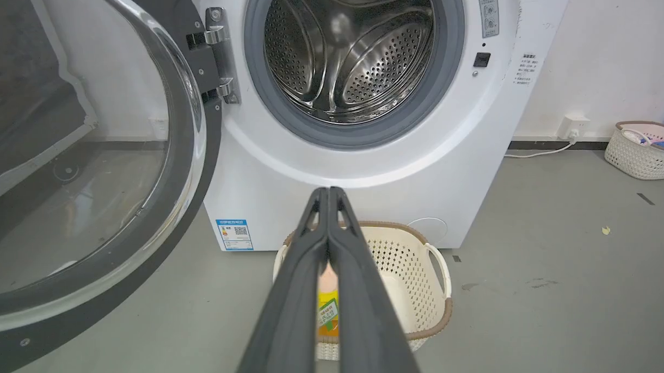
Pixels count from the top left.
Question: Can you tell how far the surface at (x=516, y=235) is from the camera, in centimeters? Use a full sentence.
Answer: The range from the camera to the surface at (x=516, y=235) is 75.4cm.

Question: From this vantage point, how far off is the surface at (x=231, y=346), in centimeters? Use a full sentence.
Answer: The surface at (x=231, y=346) lies at roughly 52.4cm from the camera.

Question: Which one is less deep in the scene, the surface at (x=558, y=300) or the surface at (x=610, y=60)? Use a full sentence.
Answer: Measured from the camera, the closer of the surface at (x=558, y=300) and the surface at (x=610, y=60) is the surface at (x=558, y=300).

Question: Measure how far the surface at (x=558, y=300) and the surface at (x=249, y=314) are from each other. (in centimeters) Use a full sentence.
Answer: Taking depth into account, the surface at (x=558, y=300) and the surface at (x=249, y=314) are 70.5cm apart.

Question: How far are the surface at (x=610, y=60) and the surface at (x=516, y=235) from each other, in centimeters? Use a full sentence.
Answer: distance from the surface at (x=610, y=60) to the surface at (x=516, y=235) is roughly 78.8cm

